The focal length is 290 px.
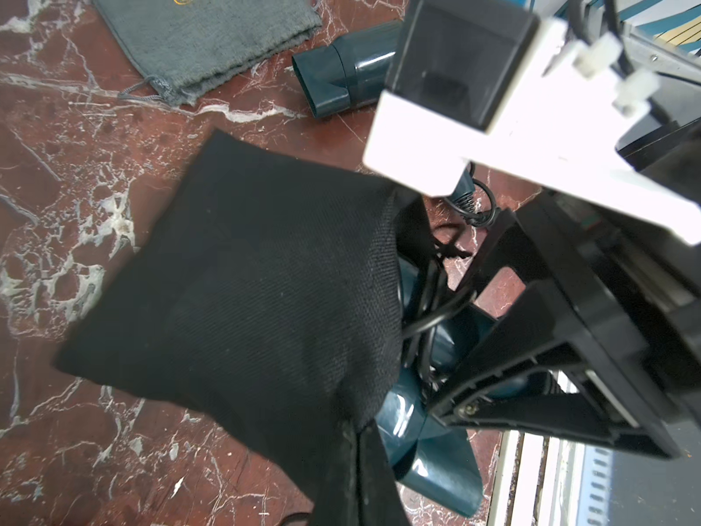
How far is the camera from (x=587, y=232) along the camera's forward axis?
9.3 cm

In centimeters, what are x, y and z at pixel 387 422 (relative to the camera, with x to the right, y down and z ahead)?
(1.5, 6.0, 11.8)

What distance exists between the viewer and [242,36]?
13.04 inches

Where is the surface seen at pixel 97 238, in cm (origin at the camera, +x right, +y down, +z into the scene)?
(-24.0, -2.2, 28.5)

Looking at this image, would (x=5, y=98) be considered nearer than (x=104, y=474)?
No

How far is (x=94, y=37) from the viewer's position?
31.9 centimetres

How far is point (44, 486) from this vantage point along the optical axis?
25.1cm

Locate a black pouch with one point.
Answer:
(255,296)

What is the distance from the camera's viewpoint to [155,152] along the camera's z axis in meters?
0.31

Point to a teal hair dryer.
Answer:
[433,459]

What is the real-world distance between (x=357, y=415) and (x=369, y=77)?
0.31 m

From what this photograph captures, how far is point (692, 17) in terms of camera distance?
41.0 cm

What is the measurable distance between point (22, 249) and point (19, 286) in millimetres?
32

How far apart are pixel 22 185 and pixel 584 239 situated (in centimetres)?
43.3

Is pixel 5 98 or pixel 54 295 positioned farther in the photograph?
pixel 5 98

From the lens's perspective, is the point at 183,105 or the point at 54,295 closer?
the point at 54,295

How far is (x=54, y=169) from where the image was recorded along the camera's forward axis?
0.29 m

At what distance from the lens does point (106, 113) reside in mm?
306

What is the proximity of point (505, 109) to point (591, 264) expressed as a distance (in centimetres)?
5.2
